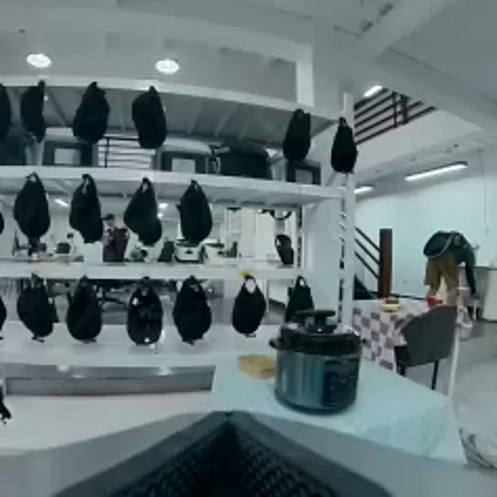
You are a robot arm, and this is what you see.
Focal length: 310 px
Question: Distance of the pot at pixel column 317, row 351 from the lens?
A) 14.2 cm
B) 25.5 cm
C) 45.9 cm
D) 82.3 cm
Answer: D

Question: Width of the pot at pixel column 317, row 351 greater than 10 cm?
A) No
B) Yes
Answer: B

